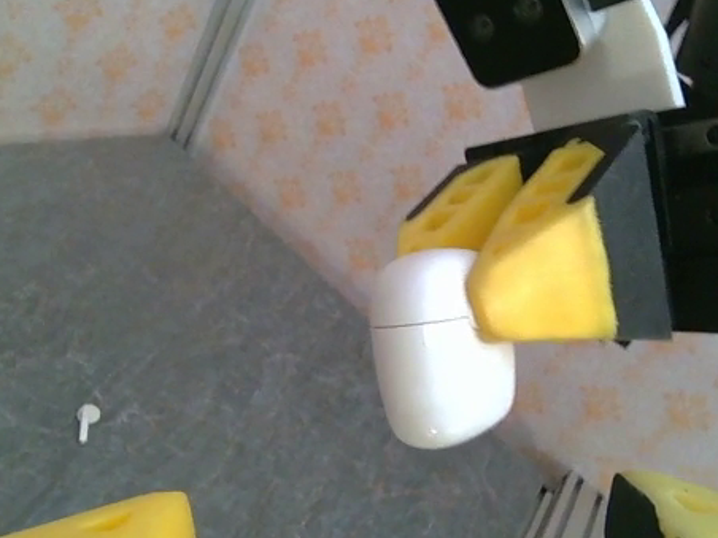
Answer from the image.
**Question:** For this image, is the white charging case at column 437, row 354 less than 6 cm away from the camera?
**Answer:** no

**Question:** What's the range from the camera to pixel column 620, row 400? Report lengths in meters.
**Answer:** 0.725

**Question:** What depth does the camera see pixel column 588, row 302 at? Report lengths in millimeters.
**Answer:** 143

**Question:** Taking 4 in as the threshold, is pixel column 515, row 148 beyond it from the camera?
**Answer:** yes

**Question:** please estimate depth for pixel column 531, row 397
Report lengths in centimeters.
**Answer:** 78.2

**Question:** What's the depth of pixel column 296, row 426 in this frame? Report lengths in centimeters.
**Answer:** 61.2

